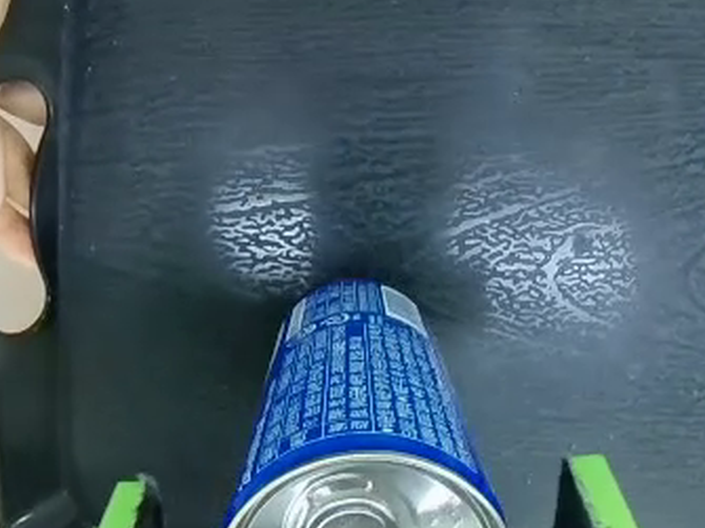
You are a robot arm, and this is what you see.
Q: Please estimate how far the surface at (x=546, y=43) lies from the surface at (x=649, y=356).
A: In the real scene, the surface at (x=546, y=43) and the surface at (x=649, y=356) are separated by 127 mm, point to point.
Q: Range to the surface at (x=217, y=348)?
A: The surface at (x=217, y=348) has a depth from the camera of 284 mm.
Q: Can you tell how far the surface at (x=546, y=43) is from the camera?
A: In camera coordinates, the surface at (x=546, y=43) has a depth of 261 mm.
